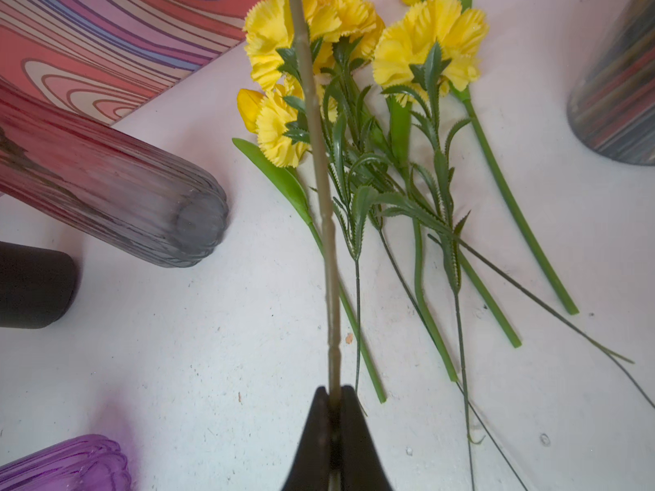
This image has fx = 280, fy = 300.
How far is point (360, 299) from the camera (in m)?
0.22
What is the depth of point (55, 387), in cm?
34.0
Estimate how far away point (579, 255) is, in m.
0.17
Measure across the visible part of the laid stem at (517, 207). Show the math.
Real size ≈ 17.0 cm
Edges: (460, 91), (570, 314)
Size in pixels = sqrt((570 - 460)^2 + (314 - 91)^2) = 249 px
